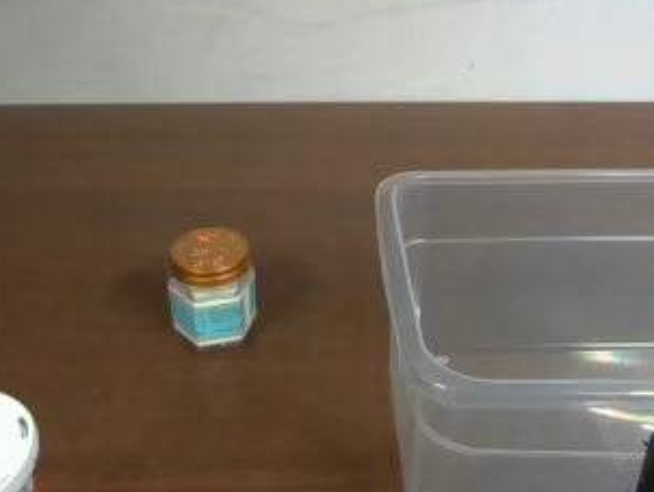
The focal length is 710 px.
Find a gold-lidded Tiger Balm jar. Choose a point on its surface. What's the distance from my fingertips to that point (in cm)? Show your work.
Where the fingertips would meet: at (295, 474), depth ≈ 9.5 cm
Gold-lidded Tiger Balm jar: at (211, 287), depth ≈ 34.0 cm
Forward = object depth - fingertip depth = 34.0 - 9.5 = 24.5 cm
Right of the fingertips ≈ -4.3 cm
Down from the fingertips ≈ -0.4 cm
Distance = √(forward² + right² + down²) = √(24.5² + (-4.3)² + (-0.4)²) = 24.9 cm
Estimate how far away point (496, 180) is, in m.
0.305
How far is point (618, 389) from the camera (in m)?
0.204
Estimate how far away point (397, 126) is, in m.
0.581
